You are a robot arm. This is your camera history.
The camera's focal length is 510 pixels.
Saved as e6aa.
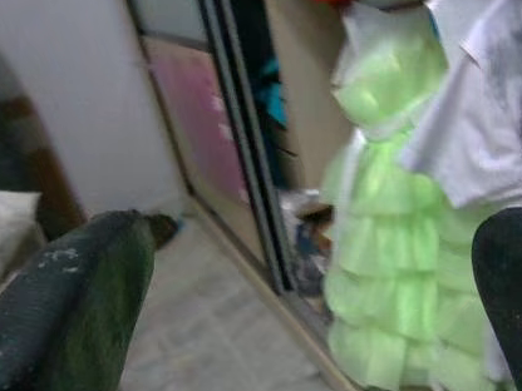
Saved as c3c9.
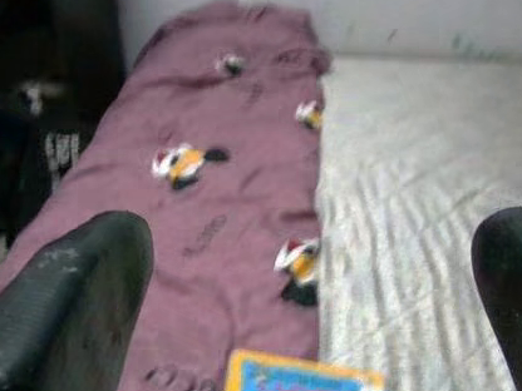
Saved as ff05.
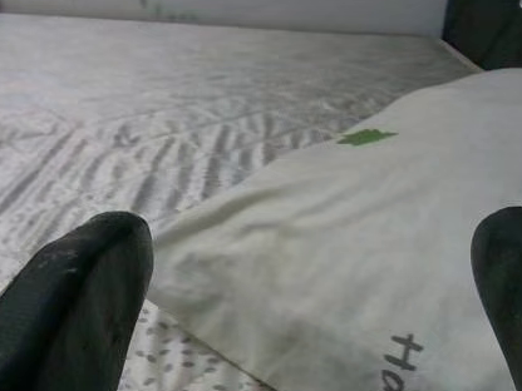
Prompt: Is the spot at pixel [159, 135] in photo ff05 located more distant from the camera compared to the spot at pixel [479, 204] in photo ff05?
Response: yes

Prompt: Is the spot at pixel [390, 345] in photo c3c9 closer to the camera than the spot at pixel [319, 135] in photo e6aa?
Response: yes

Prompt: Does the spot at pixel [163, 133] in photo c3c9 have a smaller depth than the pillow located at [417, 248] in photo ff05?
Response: no

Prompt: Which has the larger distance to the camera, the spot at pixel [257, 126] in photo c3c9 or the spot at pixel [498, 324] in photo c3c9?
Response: the spot at pixel [257, 126] in photo c3c9

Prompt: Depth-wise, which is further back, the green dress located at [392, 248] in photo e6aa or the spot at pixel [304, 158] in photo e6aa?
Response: the spot at pixel [304, 158] in photo e6aa

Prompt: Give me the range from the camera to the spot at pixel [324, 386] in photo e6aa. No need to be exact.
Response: 106 centimeters

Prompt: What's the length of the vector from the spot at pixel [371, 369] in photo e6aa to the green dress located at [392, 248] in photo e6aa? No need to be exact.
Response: 23 centimeters

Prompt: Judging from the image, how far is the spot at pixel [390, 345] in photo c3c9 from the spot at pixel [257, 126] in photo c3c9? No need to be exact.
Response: 55 centimeters

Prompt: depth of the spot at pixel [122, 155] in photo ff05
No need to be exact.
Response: 68 centimeters

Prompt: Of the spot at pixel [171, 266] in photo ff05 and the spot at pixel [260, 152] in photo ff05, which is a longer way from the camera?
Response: the spot at pixel [260, 152] in photo ff05

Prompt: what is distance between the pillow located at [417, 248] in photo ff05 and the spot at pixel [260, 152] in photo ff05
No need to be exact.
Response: 45 centimeters

